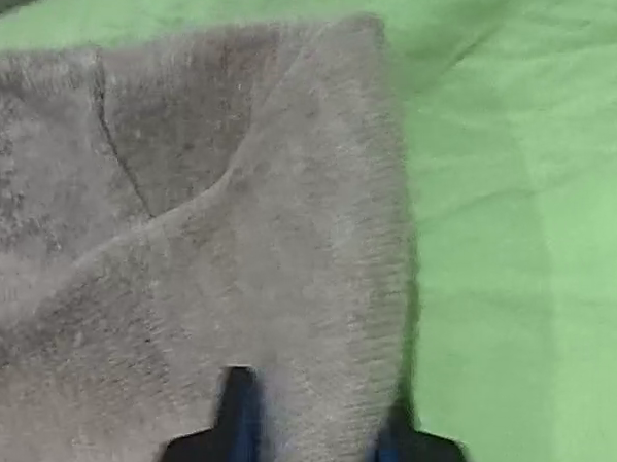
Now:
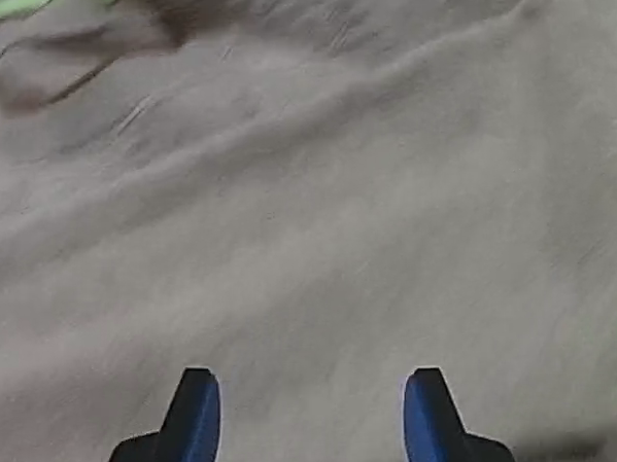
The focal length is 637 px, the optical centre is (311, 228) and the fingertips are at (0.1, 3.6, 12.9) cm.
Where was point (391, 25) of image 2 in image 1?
[57, 210]
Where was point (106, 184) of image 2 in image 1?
out of view
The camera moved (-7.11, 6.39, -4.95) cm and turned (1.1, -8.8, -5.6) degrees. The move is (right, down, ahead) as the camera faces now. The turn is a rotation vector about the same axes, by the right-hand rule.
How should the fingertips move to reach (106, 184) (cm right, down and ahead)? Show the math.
In image 1: out of view, so can't triangulate
Depth by eye ≈ 22.2 cm
Right of the camera ≈ -7.4 cm
Down from the camera ≈ -1.6 cm
From the fingertips = (right, down, depth) - fingertips = (-7.4, -1.6, 22.2) - (0.1, 3.6, 12.9) = (-7.5, -5.2, 9.3) cm
Between the fingers? no
